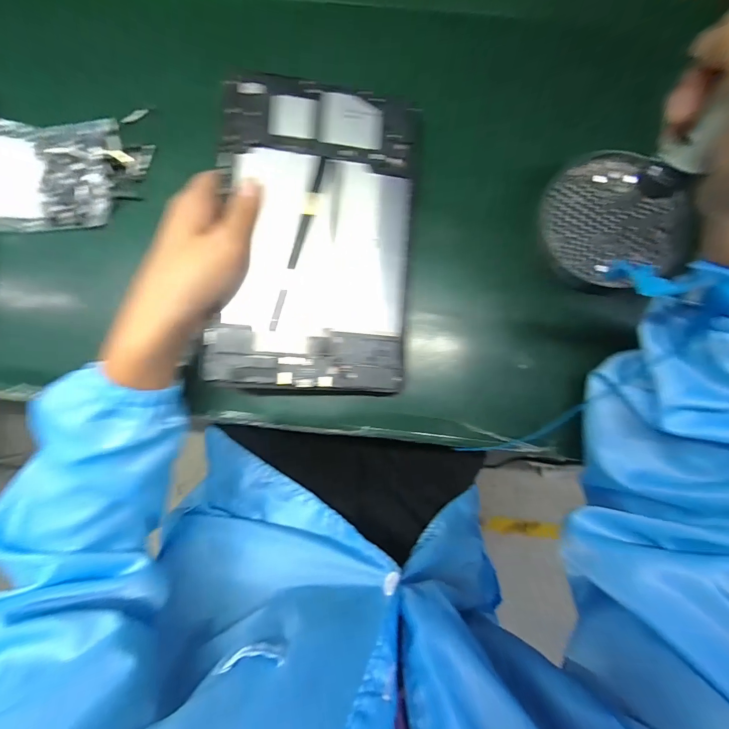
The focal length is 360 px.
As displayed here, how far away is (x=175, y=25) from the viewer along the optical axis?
396mm

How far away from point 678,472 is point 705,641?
9.4 cm

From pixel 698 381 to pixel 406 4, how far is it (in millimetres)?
398

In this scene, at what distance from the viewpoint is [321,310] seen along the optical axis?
0.944 ft

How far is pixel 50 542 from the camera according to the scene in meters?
0.253

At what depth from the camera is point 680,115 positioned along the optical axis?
0.586ft

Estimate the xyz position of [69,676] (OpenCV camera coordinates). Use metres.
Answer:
(-0.164, 0.173, 0.201)

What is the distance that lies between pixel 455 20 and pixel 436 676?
51.2cm

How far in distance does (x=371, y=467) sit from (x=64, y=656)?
329 millimetres

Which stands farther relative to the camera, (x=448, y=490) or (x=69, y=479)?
(x=448, y=490)

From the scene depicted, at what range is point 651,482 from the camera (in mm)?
247

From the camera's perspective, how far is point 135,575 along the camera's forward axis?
0.278 metres

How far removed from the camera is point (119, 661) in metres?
0.212

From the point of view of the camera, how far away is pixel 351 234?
11.31 inches

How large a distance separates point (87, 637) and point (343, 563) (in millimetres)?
205

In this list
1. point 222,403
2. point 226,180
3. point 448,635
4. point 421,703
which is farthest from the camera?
point 222,403

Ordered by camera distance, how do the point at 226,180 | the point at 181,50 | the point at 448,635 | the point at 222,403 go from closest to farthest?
the point at 448,635, the point at 226,180, the point at 222,403, the point at 181,50

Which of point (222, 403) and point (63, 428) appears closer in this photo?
point (63, 428)

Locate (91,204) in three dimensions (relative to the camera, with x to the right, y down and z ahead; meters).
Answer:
(-0.239, -0.140, 0.317)

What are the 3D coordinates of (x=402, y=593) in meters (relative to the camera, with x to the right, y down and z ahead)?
(0.032, 0.189, 0.299)

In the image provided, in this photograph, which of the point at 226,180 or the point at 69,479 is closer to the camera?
the point at 69,479

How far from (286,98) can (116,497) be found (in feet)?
1.082

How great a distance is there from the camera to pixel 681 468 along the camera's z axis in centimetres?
23.5
